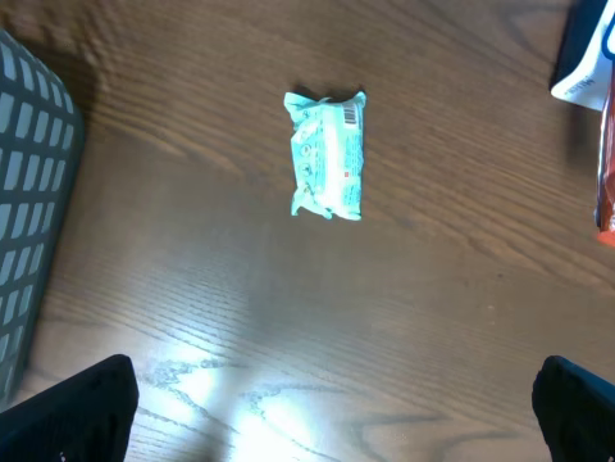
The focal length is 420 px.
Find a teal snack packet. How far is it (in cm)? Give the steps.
Position in the image: (328, 123)
Edge pixels: (325, 98), (325, 217)
Apparent span = 217 - 98 = 119 px
Physical span ~ 11.4 cm
Distance from the camera = focal length * physical span / apparent span = 420 * 11.4 / 119 = 40.2 cm
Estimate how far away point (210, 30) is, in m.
0.41
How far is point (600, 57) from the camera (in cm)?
37.8
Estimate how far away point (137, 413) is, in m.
0.42
